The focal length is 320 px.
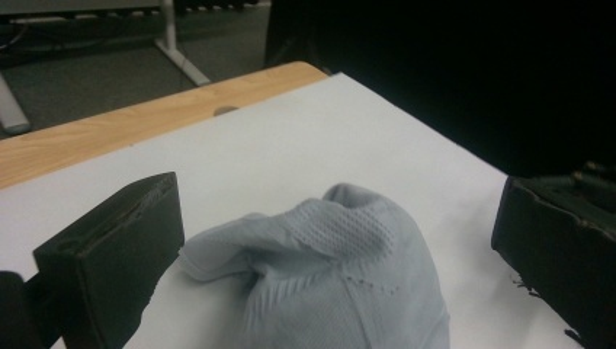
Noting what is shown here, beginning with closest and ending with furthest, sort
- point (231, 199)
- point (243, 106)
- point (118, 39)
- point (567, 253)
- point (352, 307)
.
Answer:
1. point (567, 253)
2. point (352, 307)
3. point (231, 199)
4. point (243, 106)
5. point (118, 39)

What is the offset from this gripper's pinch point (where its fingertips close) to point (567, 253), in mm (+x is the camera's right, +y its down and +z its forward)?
(45, 9, -48)

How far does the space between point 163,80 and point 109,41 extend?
1.465ft

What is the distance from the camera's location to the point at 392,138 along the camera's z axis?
0.48 meters

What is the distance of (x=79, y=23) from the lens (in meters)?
1.69

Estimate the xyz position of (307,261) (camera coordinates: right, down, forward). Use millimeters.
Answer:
(-1, 57, 210)

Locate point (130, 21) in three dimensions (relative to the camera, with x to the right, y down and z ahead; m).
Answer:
(-1.049, -0.907, 1.842)

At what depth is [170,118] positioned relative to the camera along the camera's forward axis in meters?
0.44

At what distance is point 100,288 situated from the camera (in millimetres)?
56

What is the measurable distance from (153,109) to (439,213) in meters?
0.41

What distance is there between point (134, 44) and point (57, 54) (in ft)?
1.16

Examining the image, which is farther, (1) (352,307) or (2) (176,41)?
(2) (176,41)

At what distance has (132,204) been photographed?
0.222ft

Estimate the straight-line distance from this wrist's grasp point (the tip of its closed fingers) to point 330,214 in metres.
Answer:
0.09

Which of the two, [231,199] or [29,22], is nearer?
[231,199]

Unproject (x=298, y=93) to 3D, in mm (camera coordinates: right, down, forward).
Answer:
(-16, -133, 518)

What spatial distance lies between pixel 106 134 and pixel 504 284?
0.49 metres

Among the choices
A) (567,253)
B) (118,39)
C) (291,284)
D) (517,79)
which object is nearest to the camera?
(567,253)

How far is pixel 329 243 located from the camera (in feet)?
0.66

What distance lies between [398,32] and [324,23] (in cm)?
43.6

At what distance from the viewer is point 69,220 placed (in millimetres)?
279

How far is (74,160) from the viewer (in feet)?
1.16

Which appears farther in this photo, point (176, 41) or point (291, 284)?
point (176, 41)

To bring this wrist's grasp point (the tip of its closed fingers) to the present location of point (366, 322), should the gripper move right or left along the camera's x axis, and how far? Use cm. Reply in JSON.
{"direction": "right", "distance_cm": 2.3}

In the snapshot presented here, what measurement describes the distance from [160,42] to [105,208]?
6.405ft

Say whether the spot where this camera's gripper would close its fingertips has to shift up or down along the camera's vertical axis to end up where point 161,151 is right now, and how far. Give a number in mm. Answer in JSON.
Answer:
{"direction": "up", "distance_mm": 34}

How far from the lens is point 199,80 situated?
1.53 m
